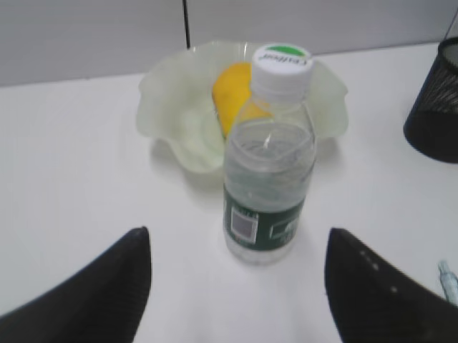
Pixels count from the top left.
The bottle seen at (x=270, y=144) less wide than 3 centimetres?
no
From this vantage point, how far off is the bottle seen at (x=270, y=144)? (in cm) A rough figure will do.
approximately 20 centimetres
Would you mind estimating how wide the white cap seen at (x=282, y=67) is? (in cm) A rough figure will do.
approximately 3 centimetres
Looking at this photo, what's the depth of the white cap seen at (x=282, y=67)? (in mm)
approximately 171 millimetres
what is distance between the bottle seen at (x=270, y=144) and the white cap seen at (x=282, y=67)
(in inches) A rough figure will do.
approximately 2 inches
